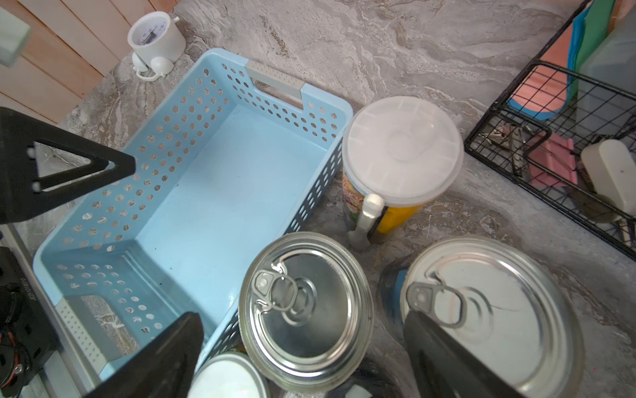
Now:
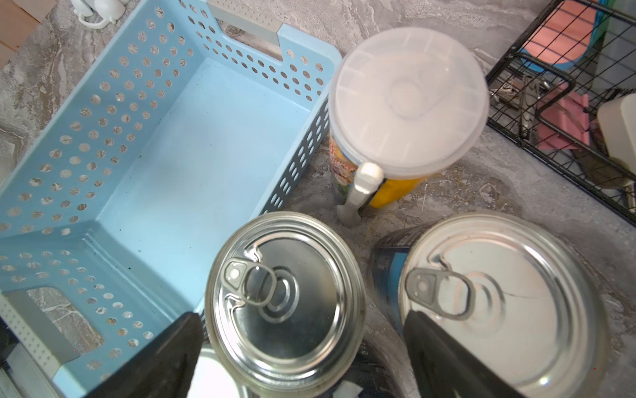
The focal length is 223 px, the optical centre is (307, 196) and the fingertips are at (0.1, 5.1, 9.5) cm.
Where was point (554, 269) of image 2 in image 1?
[533, 286]
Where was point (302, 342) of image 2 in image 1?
[319, 343]
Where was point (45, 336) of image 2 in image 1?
[96, 337]
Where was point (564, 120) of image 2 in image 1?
[551, 161]
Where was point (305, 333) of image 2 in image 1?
[321, 336]
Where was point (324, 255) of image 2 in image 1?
[337, 269]
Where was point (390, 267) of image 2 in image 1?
[394, 285]
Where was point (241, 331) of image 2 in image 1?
[267, 332]
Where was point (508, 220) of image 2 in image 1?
[492, 244]
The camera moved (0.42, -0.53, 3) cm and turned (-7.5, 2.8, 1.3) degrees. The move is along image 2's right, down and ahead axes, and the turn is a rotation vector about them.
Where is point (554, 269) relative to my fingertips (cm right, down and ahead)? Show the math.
Match in image 1: (533, 286)
Lens distortion: small
Without the rotation = (533, 286) rotated by (7.5, -2.8, -1.3) degrees = (505, 246)
Disparity in x = 505 - 554 = -49 px
Pixels from centre = 505 - 307 = 198 px
Depth = (focal length * move right - pixels from centre * move ahead) / disparity = (223 * 0.42 - 198 * 3) / (-49) = (93.66 - 594) / (-49) = -500.34 / (-49) = 10.2 cm
Right of the camera: about 11.3 cm
Down from the camera: about 3.1 cm
Offset = (right, down, depth) - fingertips = (11.3, 3.1, 10.2) - (0.1, 5.1, 9.5) = (11.2, -2.0, 0.7) cm
If I closed now, would that point be between the fingertips? no
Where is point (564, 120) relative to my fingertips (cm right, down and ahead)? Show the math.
Match in image 1: (551, 161)
Lens distortion: small
Without the rotation = (551, 161) rotated by (7.5, -2.8, -1.3) degrees = (534, 128)
Disparity in x = 534 - 564 = -30 px
Pixels from centre = 534 - 307 = 227 px
Depth = (focal length * move right - pixels from centre * move ahead) / disparity = (223 * 0.42 - 227 * 3) / (-30) = (93.66 - 681) / (-30) = -587.34 / (-30) = 19.6 cm
Right of the camera: about 22.7 cm
Down from the camera: about -6.2 cm
Offset = (right, down, depth) - fingertips = (22.7, -6.2, 19.6) - (0.1, 5.1, 9.5) = (22.6, -11.3, 10.1) cm
If I closed now, would that point be between the fingertips? no
